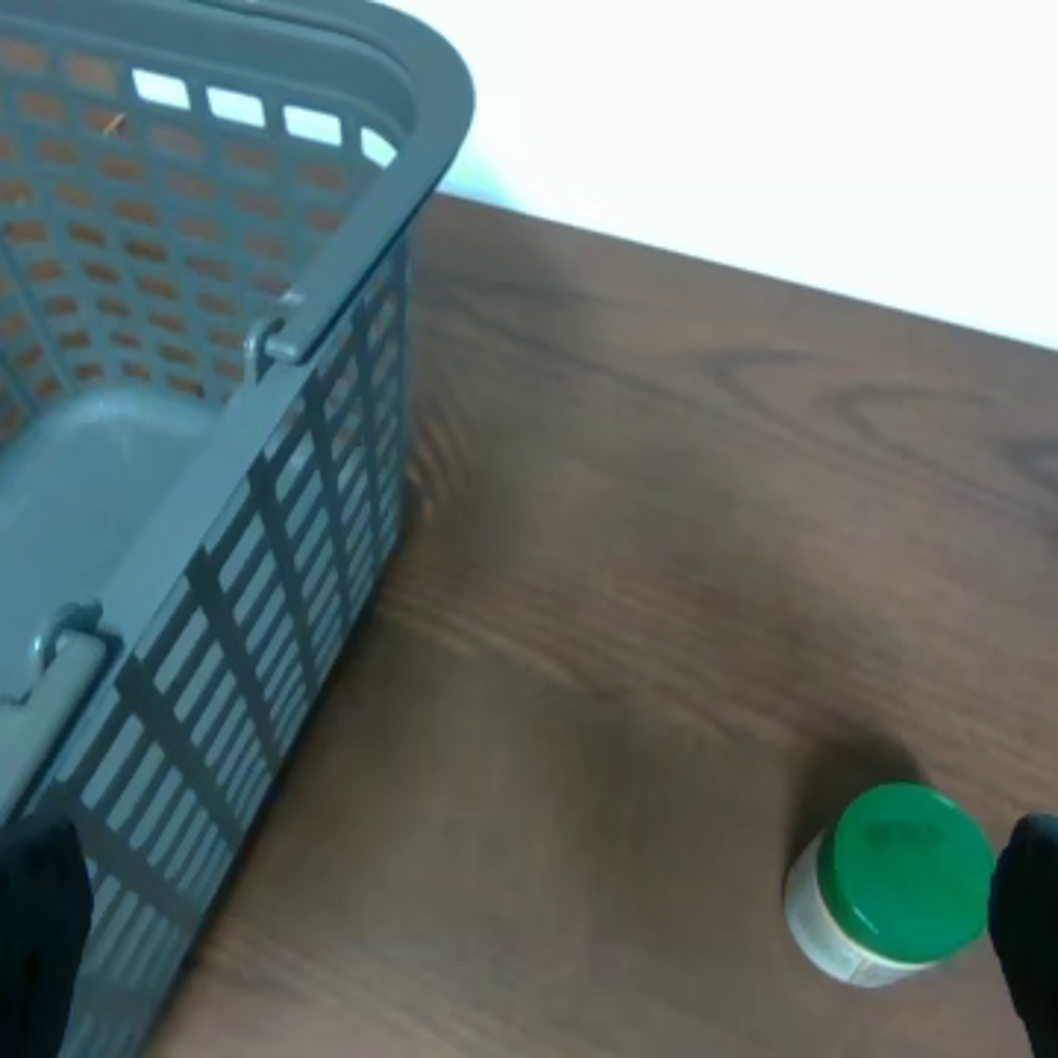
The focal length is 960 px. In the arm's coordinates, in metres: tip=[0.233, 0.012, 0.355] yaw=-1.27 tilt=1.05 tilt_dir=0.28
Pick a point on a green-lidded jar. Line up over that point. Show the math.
Green-lidded jar: at (889, 880)
Spot straight below the gripper: below the image
Error right in the image ~ 0.152 m
Error up in the image ~ 0.072 m
Image right, in the arm's axes = (cos(yaw), sin(yaw)) = (cos(-1.27), sin(-1.27)) = (0.296, -0.955)
Image up, in the arm's axes = (-sin(yaw), cos(yaw)) = (0.955, 0.296)
Move = error right * image right + error up * image up = 0.152 * (0.296, -0.955) + 0.072 * (0.955, 0.296) = (0.114, -0.124) m
Target = tip + move = (0.233, 0.012) + (0.114, -0.124) = (0.347, -0.112) m
Distance to move = sqrt(0.114**2 + (-0.124)**2) = 0.168 m
Lined up before moving (within 0.02 m)? 0.168 >= 0.02, so no
